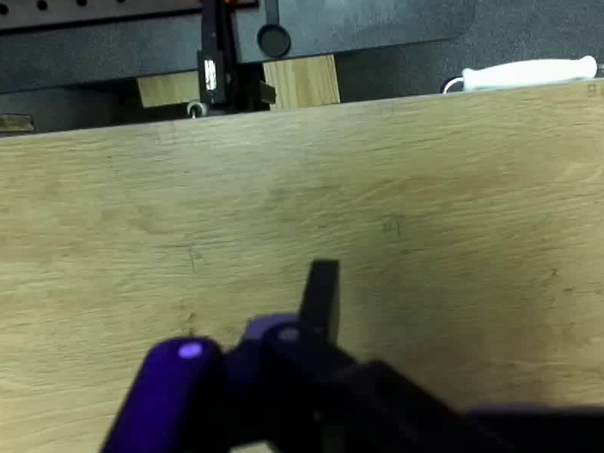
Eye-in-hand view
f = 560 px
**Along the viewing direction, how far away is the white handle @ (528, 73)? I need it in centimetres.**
Depth: 34.9 cm.

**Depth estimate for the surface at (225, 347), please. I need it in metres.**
About 0.361 m from the camera.

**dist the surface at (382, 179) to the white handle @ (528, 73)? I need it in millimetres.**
Looks like 121 mm.

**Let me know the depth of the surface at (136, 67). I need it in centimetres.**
Approximately 42.0 cm.

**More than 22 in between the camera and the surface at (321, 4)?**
No.

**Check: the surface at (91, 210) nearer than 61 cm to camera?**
Yes.

